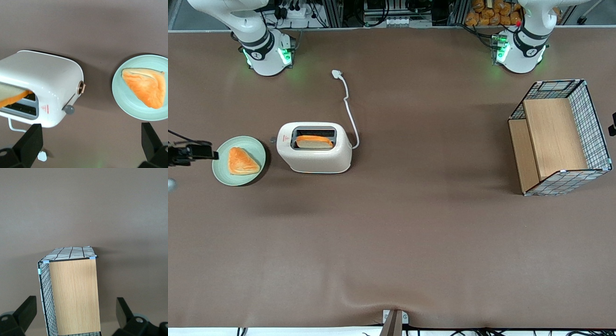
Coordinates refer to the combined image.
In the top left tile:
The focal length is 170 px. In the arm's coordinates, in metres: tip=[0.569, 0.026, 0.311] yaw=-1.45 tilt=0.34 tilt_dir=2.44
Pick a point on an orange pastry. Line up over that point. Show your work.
Orange pastry: pixel (148, 86)
Spot straight below the gripper: (130, 43)
Gap right in the image ≈ 0.054 m
Gap up in the image ≈ -0.098 m
Image right, in the arm's axes = (cos(yaw), sin(yaw)) = (cos(-1.45), sin(-1.45)) = (0.121, -0.993)
Image up, in the arm's axes = (-sin(yaw), cos(yaw)) = (0.993, 0.121)
Move = gap right × image right + gap up × image up = 0.054 × (0.121, -0.993) + (-0.098) × (0.993, 0.121) = (-0.091, -0.065) m
Goal = tip + move = (0.569, 0.026) + (-0.091, -0.065) = (0.478, -0.039) m
Distance to move = √((-0.091)² + (-0.065)²) = 0.112 m
Lined up before the move (within 0.02 m)? 0.112 ≥ 0.02, so no
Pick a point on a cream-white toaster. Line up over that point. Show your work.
Cream-white toaster: pixel (33, 90)
Spot straight below the gripper: (130, 43)
Gap right in the image ≈ -0.187 m
Gap up in the image ≈ -0.071 m
Image right, in the arm's axes = (cos(yaw), sin(yaw)) = (cos(-1.45), sin(-1.45)) = (0.121, -0.993)
Image up, in the arm's axes = (-sin(yaw), cos(yaw)) = (0.993, 0.121)
Move = gap right × image right + gap up × image up = -0.187 × (0.121, -0.993) + (-0.071) × (0.993, 0.121) = (-0.093, 0.177) m
Goal = tip + move = (0.569, 0.026) + (-0.093, 0.177) = (0.476, 0.203) m
Distance to move = √((-0.093)² + 0.177²) = 0.200 m
Lined up before the move (within 0.02 m)? 0.200 ≥ 0.02, so no
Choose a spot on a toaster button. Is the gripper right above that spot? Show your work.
Toaster button: pixel (68, 109)
Spot straight below the gripper: (130, 43)
Gap right in the image ≈ -0.119 m
Gap up in the image ≈ -0.123 m
Image right, in the arm's axes = (cos(yaw), sin(yaw)) = (cos(-1.45), sin(-1.45)) = (0.121, -0.993)
Image up, in the arm's axes = (-sin(yaw), cos(yaw)) = (0.993, 0.121)
Move = gap right × image right + gap up × image up = -0.119 × (0.121, -0.993) + (-0.123) × (0.993, 0.121) = (-0.137, 0.103) m
Goal = tip + move = (0.569, 0.026) + (-0.137, 0.103) = (0.432, 0.129) m
Distance to move = √((-0.137)² + 0.103²) = 0.171 m
Lined up (within 0.02 m)? 0.171 ≥ 0.02, so no
